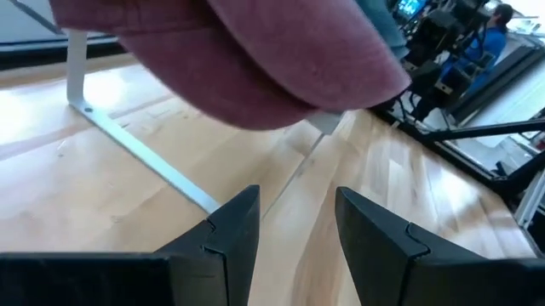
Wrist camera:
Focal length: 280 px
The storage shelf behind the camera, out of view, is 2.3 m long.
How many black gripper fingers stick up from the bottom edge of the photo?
There are two black gripper fingers.

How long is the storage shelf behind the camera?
The storage shelf is 2.3 m long.

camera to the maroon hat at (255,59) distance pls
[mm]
153 mm

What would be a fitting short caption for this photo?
Robot's-eye view over a wooden surface

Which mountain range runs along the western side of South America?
The Andes

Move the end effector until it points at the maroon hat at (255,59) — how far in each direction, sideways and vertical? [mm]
21 mm to the left; 54 mm up

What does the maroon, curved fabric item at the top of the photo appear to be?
It appears to be a hat, most likely a cap.

